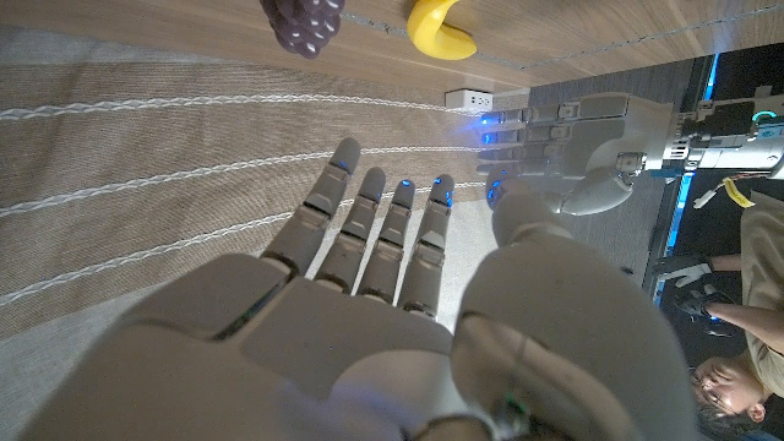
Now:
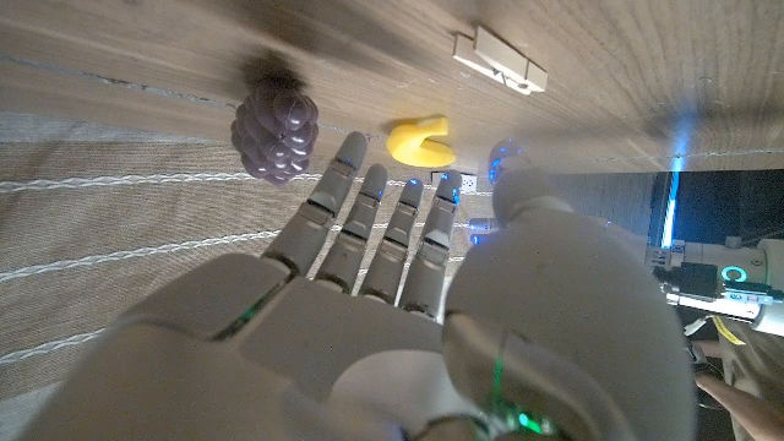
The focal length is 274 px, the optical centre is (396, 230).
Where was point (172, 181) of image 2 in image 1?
[194, 104]
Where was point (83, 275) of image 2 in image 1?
[131, 197]
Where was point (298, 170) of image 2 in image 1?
[330, 32]
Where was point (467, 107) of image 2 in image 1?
out of view
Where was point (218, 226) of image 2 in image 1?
[243, 150]
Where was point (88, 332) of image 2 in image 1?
[145, 250]
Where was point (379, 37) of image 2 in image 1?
out of view
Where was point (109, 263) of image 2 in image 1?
[152, 186]
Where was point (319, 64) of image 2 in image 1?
out of view
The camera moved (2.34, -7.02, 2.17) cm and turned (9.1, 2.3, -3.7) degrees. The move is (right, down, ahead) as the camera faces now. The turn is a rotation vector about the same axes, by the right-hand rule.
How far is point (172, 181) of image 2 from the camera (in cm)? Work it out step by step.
Same point in image 1: (194, 104)
Lens distortion: small, but non-square pixels can throw off triangulation
Depth ≈ 46.1 cm
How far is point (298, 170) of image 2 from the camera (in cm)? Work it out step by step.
Same point in image 1: (330, 32)
Lens distortion: small, but non-square pixels can throw off triangulation
Depth ≈ 21.4 cm
